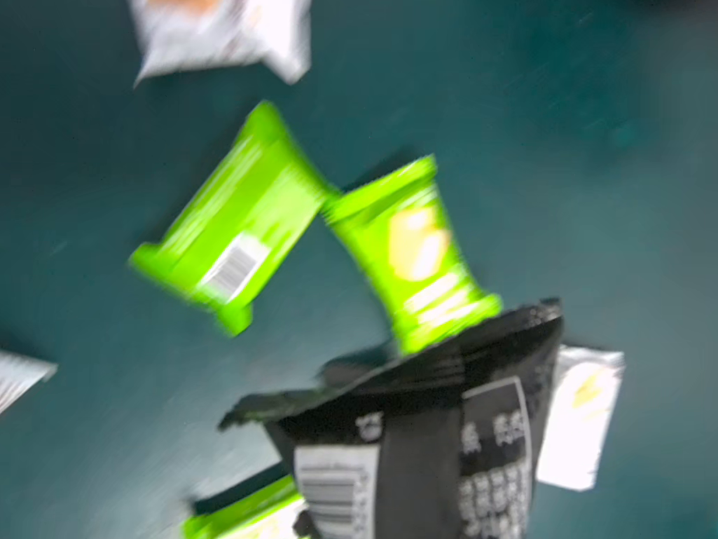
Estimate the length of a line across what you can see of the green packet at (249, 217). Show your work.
True span ≈ 7.5 cm
Endpoints: (183, 297), (303, 154)
Span in pixels = sqrt((303 - 183)^2 + (297 - 154)^2) = 187 px
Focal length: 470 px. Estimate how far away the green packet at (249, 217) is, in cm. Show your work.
Depth = focal length * true span / span in pixels = 470 * 7.5 / 187 = 18.9 cm
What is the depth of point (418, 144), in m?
0.245
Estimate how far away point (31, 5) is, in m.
0.180
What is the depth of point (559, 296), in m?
0.284
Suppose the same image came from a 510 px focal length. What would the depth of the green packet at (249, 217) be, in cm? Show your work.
Depth = focal length * true span / span in pixels = 510 * 7.5 / 187 = 20.5 cm
